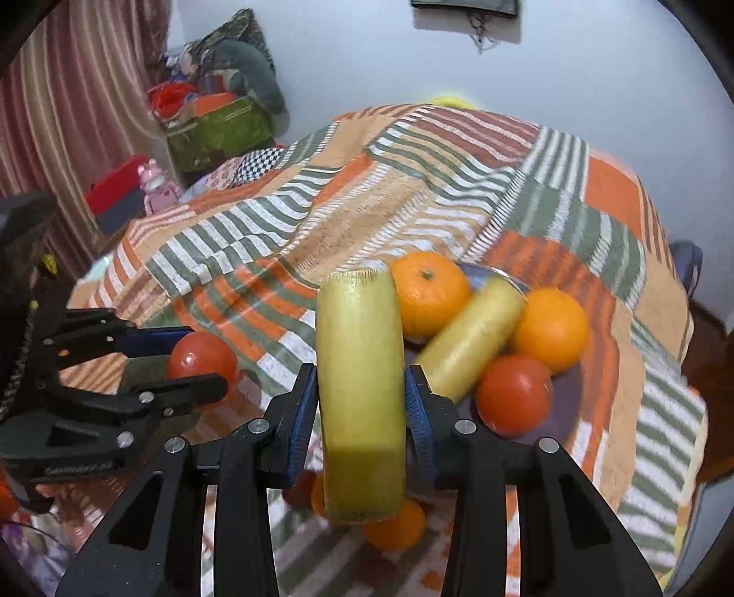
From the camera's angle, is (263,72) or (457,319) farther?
(263,72)

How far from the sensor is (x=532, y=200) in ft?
0.933

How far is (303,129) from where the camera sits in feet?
4.212

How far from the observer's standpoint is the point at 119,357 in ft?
0.683

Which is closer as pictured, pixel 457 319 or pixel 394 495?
pixel 394 495

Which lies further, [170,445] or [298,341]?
[298,341]

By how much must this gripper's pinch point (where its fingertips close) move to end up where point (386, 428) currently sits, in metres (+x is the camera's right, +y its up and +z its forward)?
(0.009, -0.009, -0.031)

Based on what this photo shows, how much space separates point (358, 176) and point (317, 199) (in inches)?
2.47

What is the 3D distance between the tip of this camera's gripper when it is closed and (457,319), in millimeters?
70

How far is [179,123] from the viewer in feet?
3.188

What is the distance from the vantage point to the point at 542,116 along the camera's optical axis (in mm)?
728

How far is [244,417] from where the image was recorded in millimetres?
176

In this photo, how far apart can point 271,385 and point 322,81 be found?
138.3cm

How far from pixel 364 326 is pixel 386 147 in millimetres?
320

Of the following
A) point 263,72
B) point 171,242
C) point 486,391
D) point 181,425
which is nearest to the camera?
point 486,391

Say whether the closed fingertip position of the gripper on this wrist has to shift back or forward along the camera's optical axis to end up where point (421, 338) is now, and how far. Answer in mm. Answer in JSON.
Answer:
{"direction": "forward", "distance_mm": 55}

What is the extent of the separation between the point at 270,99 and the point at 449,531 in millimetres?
1581

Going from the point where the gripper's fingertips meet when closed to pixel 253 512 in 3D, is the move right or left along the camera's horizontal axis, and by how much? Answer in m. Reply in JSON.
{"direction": "left", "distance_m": 0.024}

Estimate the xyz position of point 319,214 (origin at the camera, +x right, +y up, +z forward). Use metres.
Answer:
(-0.040, 0.090, 0.273)

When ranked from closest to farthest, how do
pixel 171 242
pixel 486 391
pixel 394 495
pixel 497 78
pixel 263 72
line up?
pixel 394 495
pixel 486 391
pixel 171 242
pixel 497 78
pixel 263 72

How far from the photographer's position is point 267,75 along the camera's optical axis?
0.994 m

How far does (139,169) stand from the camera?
0.629m

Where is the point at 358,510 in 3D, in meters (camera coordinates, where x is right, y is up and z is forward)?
(0.000, -0.080, 0.089)

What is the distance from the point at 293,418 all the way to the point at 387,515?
0.194ft

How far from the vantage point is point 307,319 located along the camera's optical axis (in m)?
0.217

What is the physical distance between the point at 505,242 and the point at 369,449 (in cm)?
24.9

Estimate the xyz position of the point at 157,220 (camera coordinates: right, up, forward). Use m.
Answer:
(-0.269, 0.112, 0.297)
